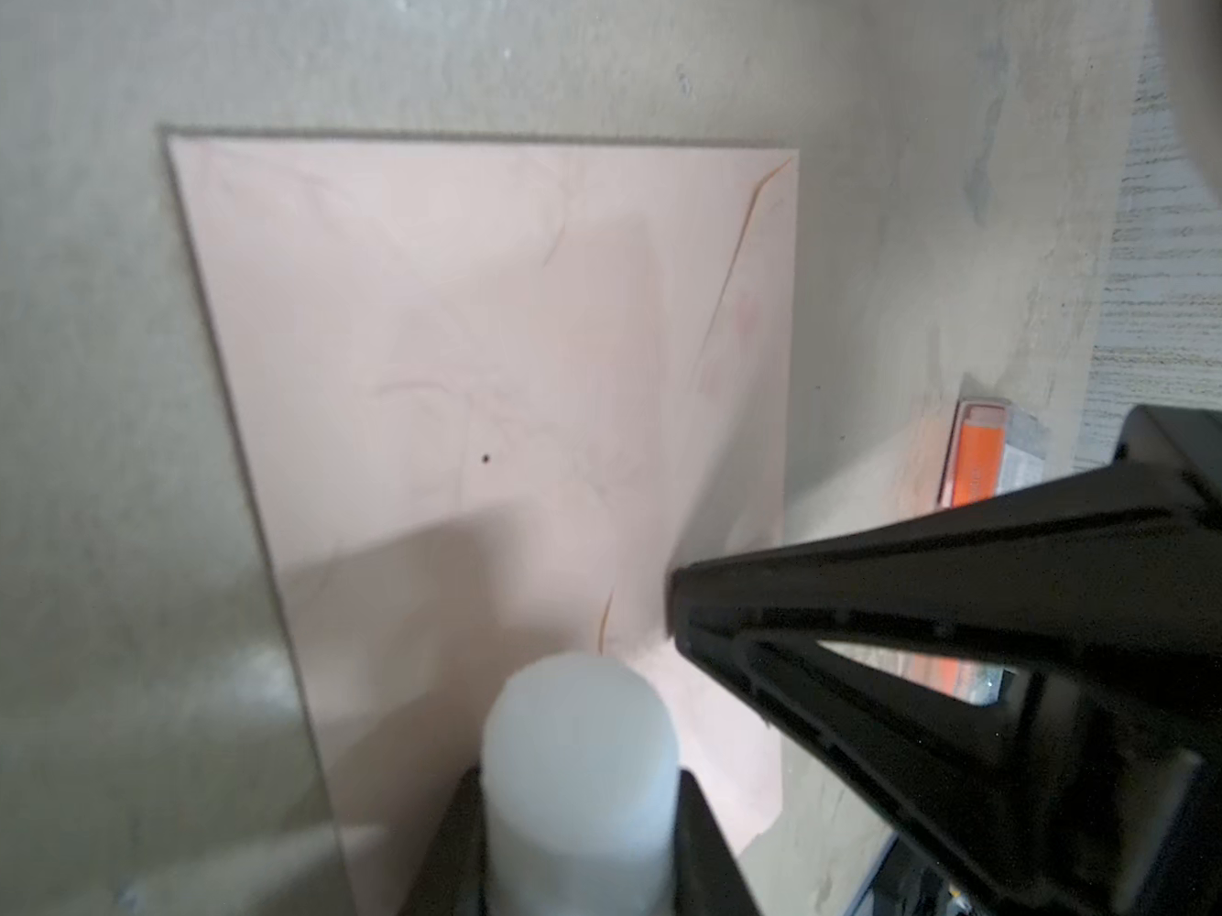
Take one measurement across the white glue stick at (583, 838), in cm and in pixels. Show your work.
Actual size ~ 2.0 cm
Edges: (488, 838), (671, 838)
Size in the image = 671 - 488 = 183 px
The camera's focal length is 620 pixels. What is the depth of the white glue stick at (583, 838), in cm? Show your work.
Distance = focal length * actual size / size in the image = 620 * 2.0 / 183 = 6.8 cm
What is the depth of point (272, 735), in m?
0.07
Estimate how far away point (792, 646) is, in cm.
12.0
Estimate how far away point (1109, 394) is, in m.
0.49
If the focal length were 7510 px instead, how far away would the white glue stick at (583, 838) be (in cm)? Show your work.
Distance = focal length * actual size / size in the image = 7510 * 2.0 / 183 = 82.1 cm
